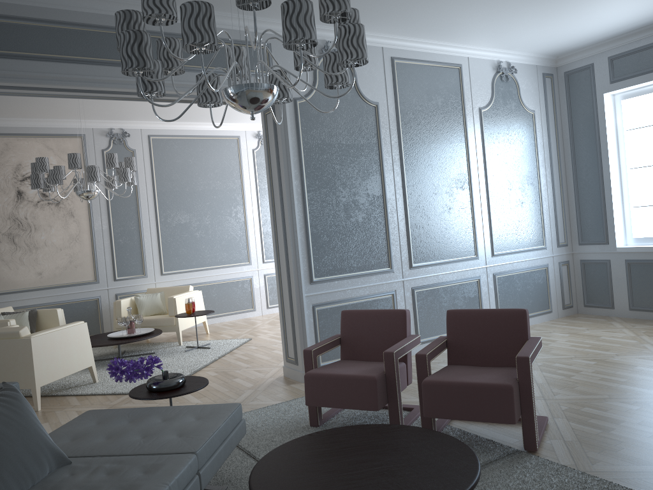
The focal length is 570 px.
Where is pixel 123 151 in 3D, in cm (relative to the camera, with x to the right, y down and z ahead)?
(-259, -106, 720)

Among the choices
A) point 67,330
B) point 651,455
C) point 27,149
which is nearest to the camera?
point 651,455

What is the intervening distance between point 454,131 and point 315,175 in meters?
1.59

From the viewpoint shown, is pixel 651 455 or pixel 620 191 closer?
pixel 651 455

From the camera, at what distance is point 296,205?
434cm

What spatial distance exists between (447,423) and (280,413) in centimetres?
107

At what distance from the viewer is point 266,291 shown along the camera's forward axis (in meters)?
8.17

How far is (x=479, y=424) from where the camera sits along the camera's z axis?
3.13 m

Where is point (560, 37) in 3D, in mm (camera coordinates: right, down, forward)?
(2197, -1853, 5316)

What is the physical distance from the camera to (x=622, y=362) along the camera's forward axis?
4.11 metres

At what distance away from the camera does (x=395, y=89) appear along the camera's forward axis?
488 centimetres

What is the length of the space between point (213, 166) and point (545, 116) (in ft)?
14.1

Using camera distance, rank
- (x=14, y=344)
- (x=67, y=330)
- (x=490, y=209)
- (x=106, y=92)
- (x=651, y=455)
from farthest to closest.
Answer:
(x=490, y=209) > (x=67, y=330) > (x=14, y=344) > (x=106, y=92) > (x=651, y=455)

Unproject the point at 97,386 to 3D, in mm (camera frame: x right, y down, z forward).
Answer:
(-1919, 1268, 4745)

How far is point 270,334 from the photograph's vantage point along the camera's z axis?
257 inches

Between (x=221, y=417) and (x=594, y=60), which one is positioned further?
(x=594, y=60)

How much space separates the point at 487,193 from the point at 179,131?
4246 mm

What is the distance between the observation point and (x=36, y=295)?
662 centimetres

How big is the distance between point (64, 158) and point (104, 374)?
299cm

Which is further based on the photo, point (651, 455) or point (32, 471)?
point (651, 455)

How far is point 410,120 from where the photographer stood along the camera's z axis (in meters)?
4.97

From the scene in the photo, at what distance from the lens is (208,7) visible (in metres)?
1.84

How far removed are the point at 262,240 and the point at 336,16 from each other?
6237mm
